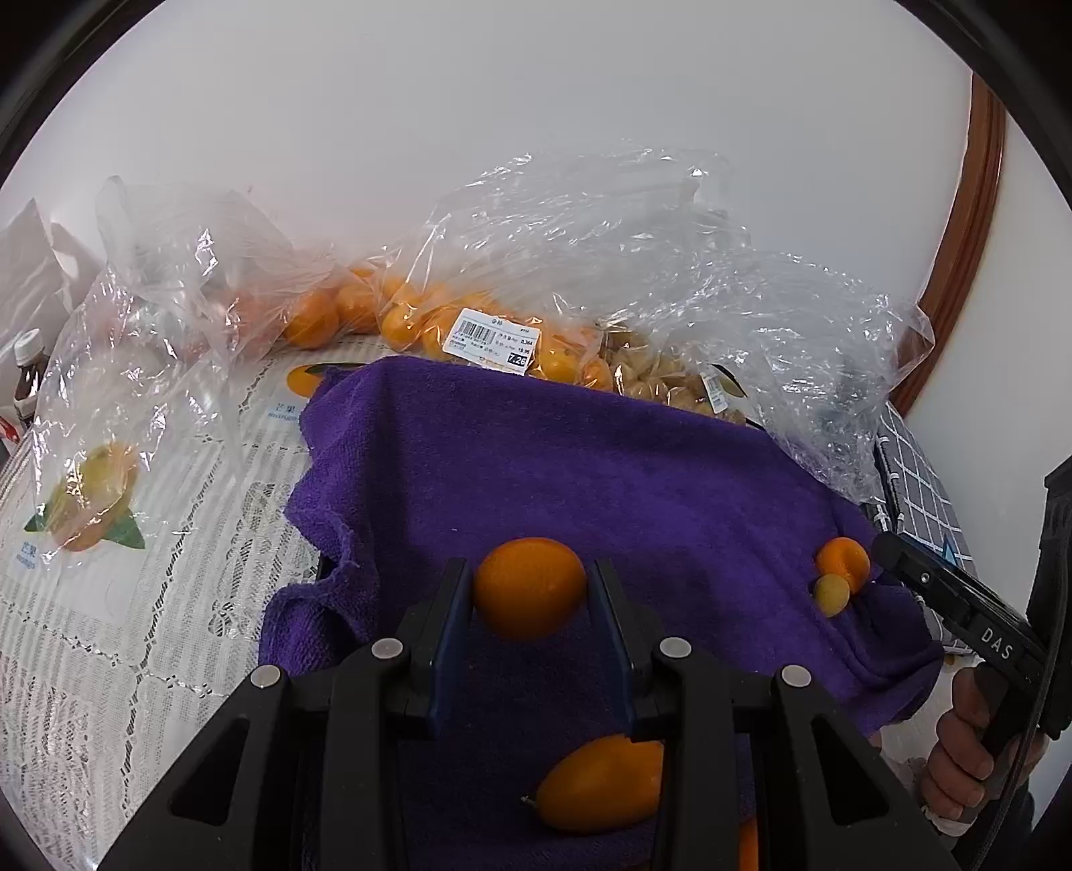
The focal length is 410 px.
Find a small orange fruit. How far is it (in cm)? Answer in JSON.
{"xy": [528, 586], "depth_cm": 11.1}
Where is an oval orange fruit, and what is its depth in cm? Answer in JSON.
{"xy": [603, 781], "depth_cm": 8.5}
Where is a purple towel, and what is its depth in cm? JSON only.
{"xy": [569, 470], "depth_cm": 21.8}
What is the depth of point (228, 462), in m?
0.158
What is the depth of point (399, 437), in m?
0.182
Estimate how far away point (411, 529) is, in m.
0.160
